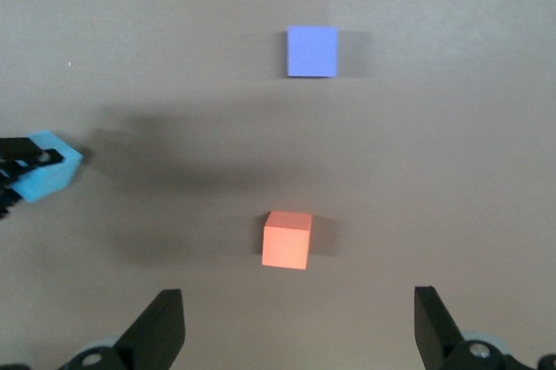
The gap from the gripper tips to the blue block at [313, 44] is around 0.37 m.
Straight-line range from the fingertips to the orange block at [287, 230]: 0.38 m.
